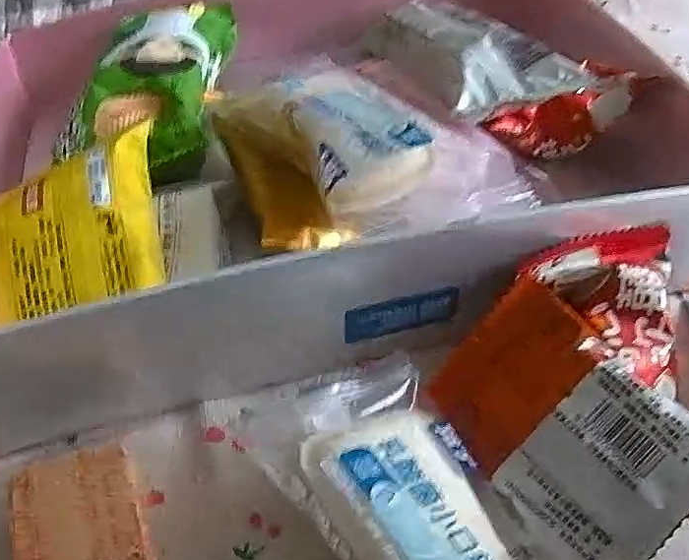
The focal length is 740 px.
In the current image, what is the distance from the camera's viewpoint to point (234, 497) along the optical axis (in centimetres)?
18.1

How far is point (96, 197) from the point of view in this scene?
20.5 cm

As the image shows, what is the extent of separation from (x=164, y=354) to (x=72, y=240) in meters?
0.05

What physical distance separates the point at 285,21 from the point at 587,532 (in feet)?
0.87

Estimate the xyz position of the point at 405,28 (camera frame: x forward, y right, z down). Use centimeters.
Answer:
(28.8, 2.3, -10.4)

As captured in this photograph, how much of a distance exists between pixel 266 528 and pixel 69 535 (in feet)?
0.16

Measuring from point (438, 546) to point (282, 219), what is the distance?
0.11m

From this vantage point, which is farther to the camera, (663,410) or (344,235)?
(344,235)

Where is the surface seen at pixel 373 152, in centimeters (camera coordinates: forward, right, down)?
(19.2, 0.7, -3.4)

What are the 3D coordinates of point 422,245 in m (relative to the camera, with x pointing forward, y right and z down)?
(0.181, 0.019, -0.009)

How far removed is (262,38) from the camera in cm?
33.2

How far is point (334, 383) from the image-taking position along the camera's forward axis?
0.20 metres

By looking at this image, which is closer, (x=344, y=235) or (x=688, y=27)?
(x=344, y=235)

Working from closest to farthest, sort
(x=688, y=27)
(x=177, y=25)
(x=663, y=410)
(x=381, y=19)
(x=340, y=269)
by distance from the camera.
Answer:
(x=663, y=410), (x=340, y=269), (x=177, y=25), (x=381, y=19), (x=688, y=27)

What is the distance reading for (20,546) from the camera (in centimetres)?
15.4

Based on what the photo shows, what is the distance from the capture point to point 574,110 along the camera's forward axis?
10.17 inches

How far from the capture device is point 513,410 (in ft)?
0.57

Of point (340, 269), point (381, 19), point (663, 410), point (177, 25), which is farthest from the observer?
point (381, 19)

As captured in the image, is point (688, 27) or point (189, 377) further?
point (688, 27)

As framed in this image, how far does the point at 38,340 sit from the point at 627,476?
14.4cm

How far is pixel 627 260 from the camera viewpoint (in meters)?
0.20

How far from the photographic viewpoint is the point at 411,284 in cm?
18.9

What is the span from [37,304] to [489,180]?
5.00 inches
